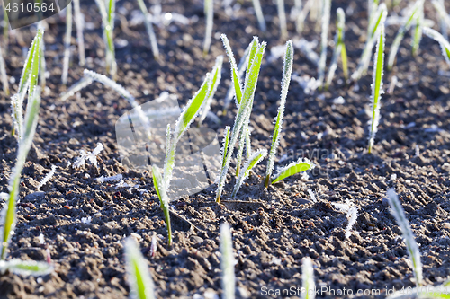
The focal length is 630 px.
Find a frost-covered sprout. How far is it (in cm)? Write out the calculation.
Location: (172, 148)
Opposite edges: (168, 243), (208, 73)
Span in pixels = sqrt((208 - 168)^2 + (243 - 73)^2) = 175 px
Real span ≈ 8.9 cm
Depth = focal length * real span / span in pixels = 630 * 8.9 / 175 = 32.0 cm
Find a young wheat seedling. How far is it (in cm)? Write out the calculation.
Location: (241, 107)
Opposite edges: (218, 202), (259, 44)
Span in pixels = sqrt((259 - 218)^2 + (202 - 44)^2) = 163 px
Real span ≈ 8.3 cm
Depth = focal length * real span / span in pixels = 630 * 8.3 / 163 = 32.1 cm
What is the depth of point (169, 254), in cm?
30.4
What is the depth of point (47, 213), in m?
0.324
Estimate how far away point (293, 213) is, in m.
0.342
